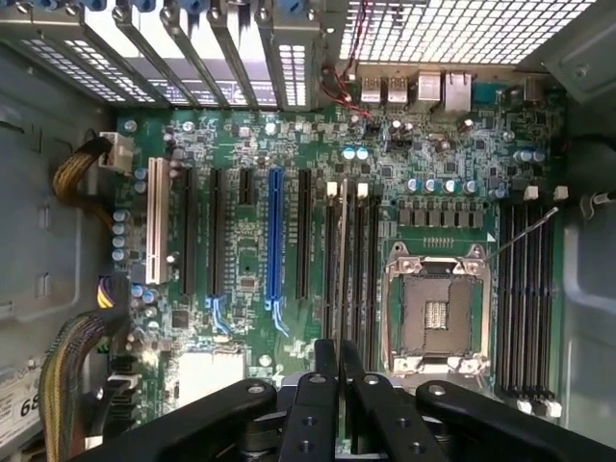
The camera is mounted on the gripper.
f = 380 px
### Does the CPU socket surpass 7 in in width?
no

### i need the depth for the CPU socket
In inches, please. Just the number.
10.6

